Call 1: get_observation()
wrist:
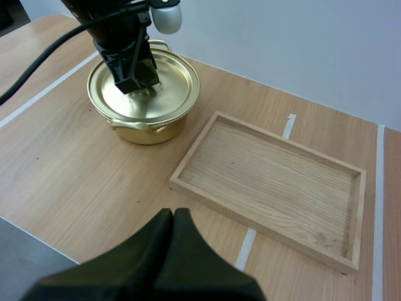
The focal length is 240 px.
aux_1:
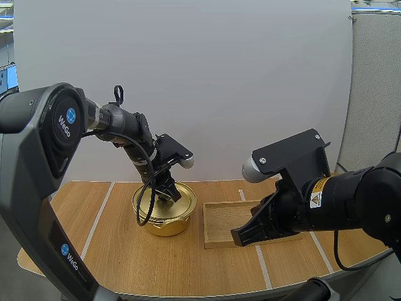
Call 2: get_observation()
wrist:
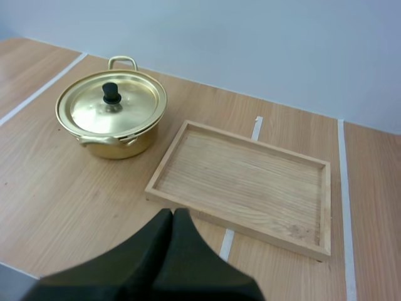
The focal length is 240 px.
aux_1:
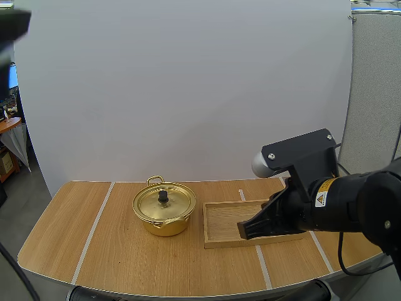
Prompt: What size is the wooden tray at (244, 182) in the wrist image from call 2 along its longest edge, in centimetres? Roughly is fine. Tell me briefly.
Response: close to 26 centimetres

